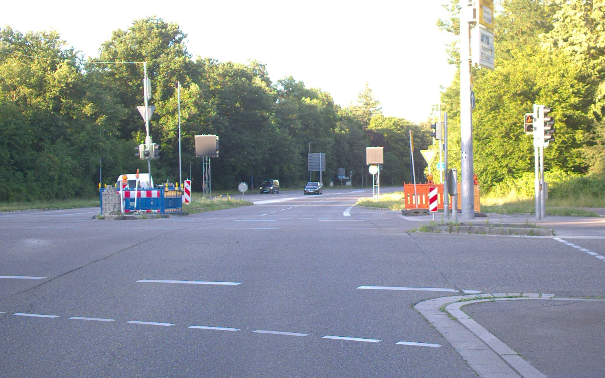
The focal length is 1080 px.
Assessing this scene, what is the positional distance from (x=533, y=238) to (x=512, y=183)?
37963 millimetres

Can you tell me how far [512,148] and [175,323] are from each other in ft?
167

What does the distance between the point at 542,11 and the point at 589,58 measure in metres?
13.8

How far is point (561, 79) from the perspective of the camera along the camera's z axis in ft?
199

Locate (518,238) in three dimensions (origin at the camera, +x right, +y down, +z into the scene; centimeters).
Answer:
(438, 106, 2166)

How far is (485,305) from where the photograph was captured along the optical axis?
11848mm

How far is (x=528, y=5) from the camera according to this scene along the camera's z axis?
76106 mm

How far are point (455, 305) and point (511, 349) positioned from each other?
293cm

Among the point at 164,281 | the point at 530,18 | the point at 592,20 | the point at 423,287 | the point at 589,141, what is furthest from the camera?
the point at 530,18

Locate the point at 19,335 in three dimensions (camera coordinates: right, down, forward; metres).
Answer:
(-2.57, 1.36, 9.86)

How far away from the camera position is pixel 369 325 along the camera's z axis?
1028 cm

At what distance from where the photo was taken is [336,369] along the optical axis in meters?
8.16

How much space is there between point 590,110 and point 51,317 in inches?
2065

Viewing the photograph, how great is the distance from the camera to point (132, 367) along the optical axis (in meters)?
8.23

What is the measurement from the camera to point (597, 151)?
56161mm

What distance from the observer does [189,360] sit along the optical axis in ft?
28.2

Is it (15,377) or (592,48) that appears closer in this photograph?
(15,377)

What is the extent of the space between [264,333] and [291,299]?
2.61m

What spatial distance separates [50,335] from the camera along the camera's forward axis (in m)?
9.98

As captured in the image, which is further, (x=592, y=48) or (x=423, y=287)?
(x=592, y=48)

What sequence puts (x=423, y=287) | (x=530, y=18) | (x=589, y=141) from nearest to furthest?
(x=423, y=287)
(x=589, y=141)
(x=530, y=18)

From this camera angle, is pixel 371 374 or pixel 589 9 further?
pixel 589 9

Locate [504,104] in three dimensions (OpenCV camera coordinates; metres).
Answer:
(11.69, -4.61, 61.75)
